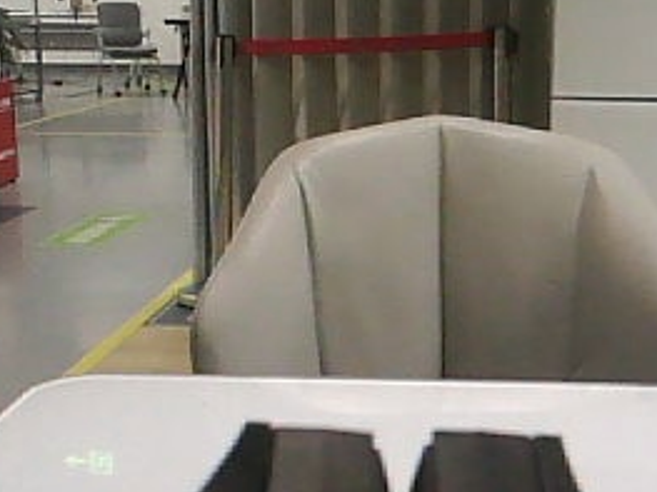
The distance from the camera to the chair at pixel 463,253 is 121 centimeters.
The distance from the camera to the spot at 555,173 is 120 centimeters.
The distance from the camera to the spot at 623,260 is 114 centimeters.
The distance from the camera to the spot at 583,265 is 116 centimeters.
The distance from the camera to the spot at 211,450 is 81 centimeters.
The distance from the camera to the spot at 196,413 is 88 centimeters.
